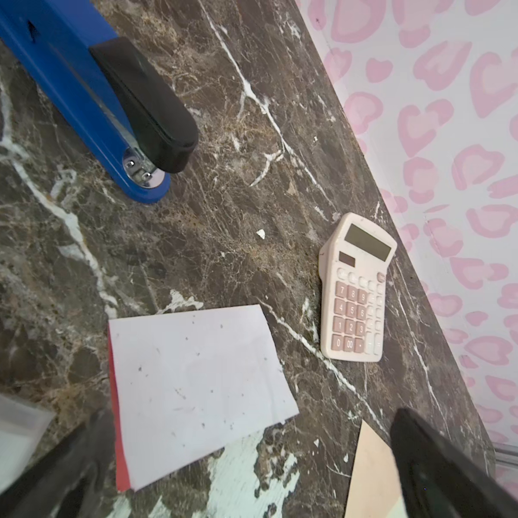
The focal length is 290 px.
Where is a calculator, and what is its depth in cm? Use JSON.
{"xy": [358, 251], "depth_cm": 33.2}
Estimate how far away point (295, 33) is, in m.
0.39
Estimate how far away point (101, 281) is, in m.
0.17
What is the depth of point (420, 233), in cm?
52.3
